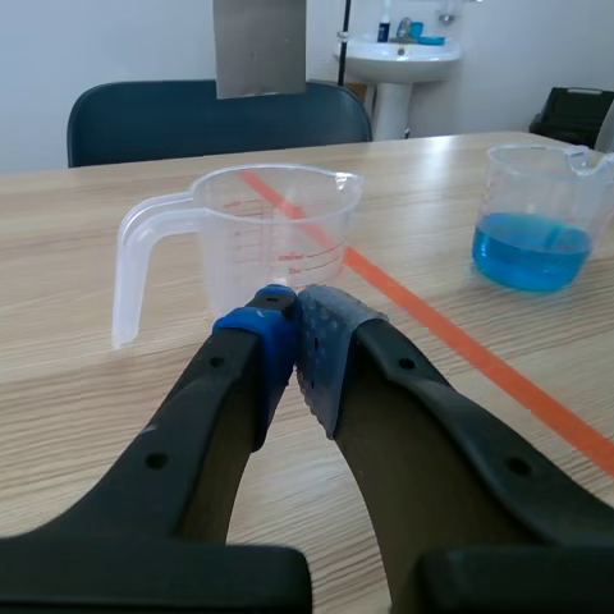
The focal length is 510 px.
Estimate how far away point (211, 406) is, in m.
0.079
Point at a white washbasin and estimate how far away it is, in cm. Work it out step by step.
Location: (376, 63)
Opposite edges: (402, 82), (404, 44)
Span in pixels = √((404 - 402)² + (82 - 44)²) = 38 px
Physical span ≈ 14.0 cm
Depth = focal length · physical span / span in pixels = 510 · 14.0 / 38 = 187.9 cm
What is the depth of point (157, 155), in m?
0.675
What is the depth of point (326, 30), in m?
1.802
